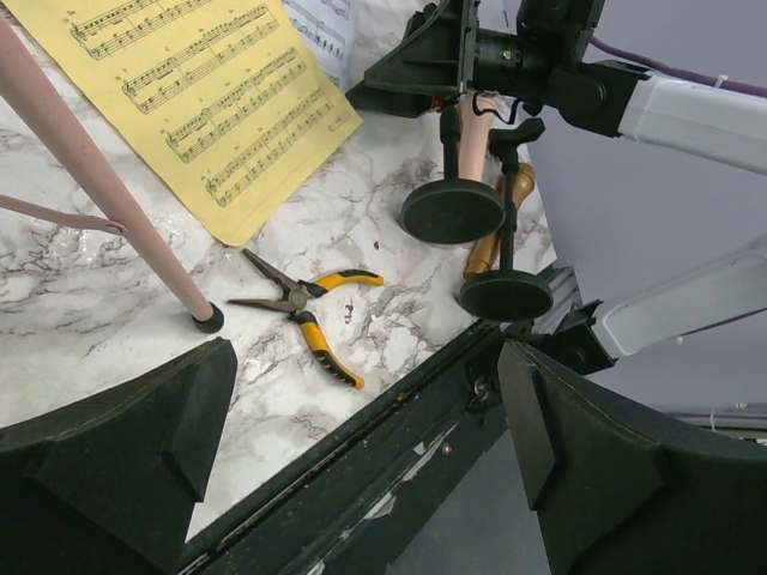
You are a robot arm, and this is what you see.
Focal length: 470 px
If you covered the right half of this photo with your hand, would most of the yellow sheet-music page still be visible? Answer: yes
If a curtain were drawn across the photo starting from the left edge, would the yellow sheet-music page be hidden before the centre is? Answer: yes
